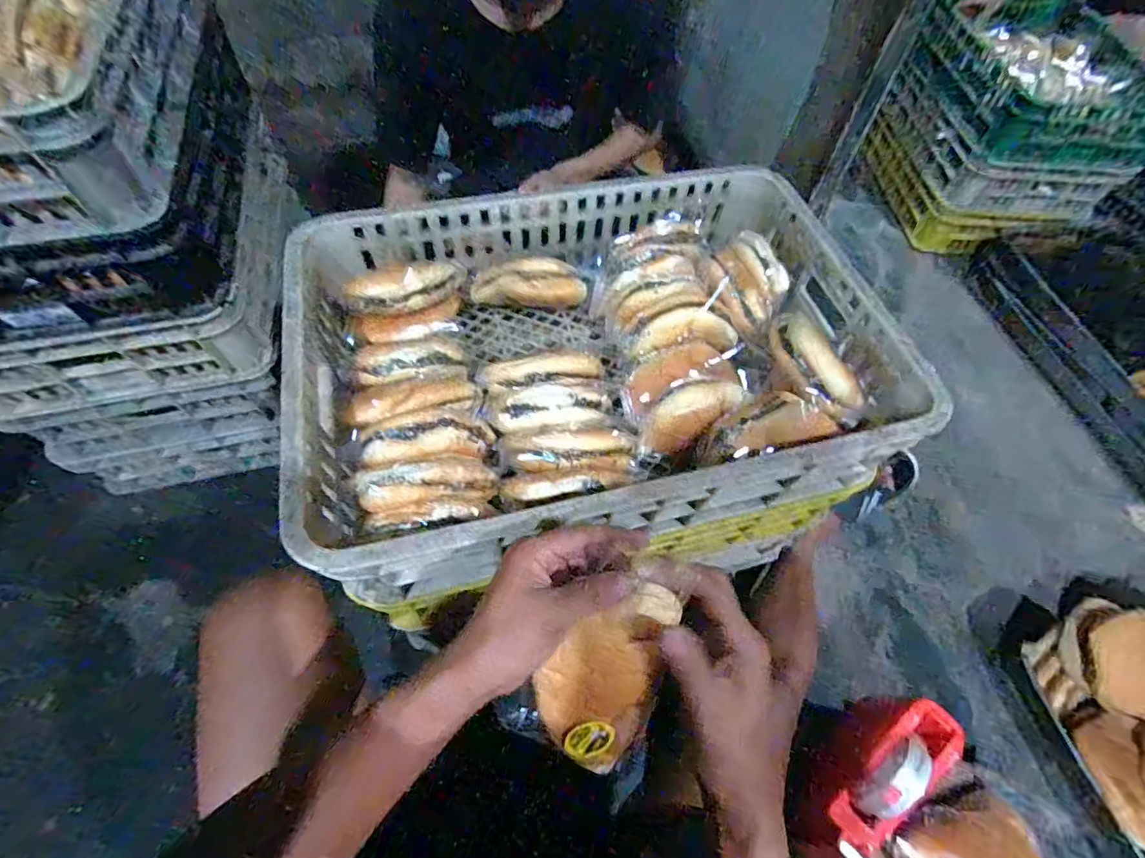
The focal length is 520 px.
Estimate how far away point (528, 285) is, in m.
0.62
